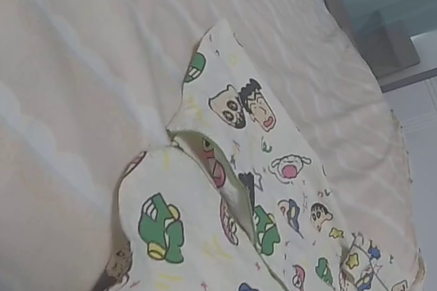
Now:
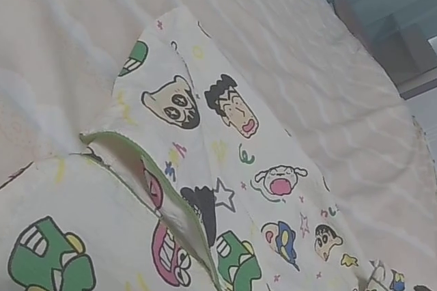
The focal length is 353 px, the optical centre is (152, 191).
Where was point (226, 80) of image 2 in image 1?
[253, 83]
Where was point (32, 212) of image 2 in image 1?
[149, 189]
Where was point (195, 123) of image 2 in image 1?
[243, 124]
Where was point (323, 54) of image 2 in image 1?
[318, 51]
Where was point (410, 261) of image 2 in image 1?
[384, 236]
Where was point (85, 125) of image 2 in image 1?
[169, 123]
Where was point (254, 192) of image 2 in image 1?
[271, 175]
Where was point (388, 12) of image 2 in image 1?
[375, 8]
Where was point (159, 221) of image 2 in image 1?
[221, 197]
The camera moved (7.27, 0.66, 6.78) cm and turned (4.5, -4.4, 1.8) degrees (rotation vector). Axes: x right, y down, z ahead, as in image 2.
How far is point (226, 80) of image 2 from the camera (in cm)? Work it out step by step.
In image 1: (253, 83)
Lens distortion: too large to triangulate
Estimated depth ≈ 31.5 cm
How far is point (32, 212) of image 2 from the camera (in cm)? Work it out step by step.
In image 1: (149, 189)
Lens distortion: small
Corrected for the turn = (149, 189) rotated by (-4.5, 4.4, -1.8) degrees = (177, 216)
Parallax in x = 177 - 32 = 145 px
Pixels from centre = 177 - 152 = 25 px
Depth = (focal length · move right - pixels from centre · move ahead) / parallax = (353 · 7.27 - 25 · 6.78) / 145 = (2566.31 - 169.5) / 145 = 2396.81 / 145 = 16.5 cm
